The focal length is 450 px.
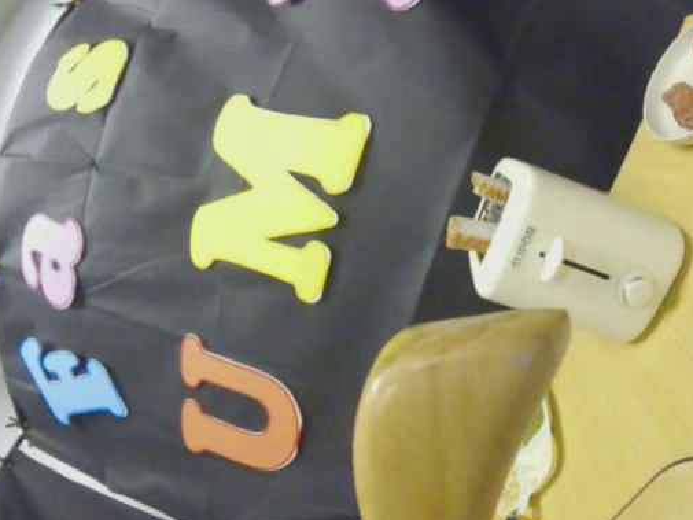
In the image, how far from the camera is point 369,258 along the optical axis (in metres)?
0.744

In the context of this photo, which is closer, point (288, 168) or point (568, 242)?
point (568, 242)

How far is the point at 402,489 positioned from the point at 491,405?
23mm

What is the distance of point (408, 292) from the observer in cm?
73.2

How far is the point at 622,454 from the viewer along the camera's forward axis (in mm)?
284

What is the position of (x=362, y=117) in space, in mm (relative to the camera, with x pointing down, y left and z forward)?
(-263, -12, 689)

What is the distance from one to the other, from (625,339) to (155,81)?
0.959 metres

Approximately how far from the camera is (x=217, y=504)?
89.0 centimetres

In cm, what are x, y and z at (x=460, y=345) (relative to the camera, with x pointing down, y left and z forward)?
(1.5, -1.8, 6.7)

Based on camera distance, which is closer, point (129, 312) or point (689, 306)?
point (689, 306)

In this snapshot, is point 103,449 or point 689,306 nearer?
point 689,306

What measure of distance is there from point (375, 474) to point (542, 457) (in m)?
0.448

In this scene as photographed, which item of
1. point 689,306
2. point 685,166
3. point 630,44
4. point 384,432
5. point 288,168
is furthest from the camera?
point 288,168

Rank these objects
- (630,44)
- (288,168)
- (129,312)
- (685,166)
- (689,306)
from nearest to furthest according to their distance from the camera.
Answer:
1. (689,306)
2. (685,166)
3. (630,44)
4. (288,168)
5. (129,312)

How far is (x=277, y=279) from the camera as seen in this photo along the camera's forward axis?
31.94 inches

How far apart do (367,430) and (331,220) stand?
697 mm

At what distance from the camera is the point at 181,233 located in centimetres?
85.0

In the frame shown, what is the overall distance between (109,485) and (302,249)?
89.9 cm

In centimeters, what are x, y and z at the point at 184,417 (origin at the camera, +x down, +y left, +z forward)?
(37.2, 39.1, 90.8)

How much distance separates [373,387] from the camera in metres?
0.068

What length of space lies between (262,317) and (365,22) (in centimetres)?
61.8

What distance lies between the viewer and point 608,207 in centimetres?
29.2

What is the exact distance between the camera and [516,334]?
6.7 centimetres
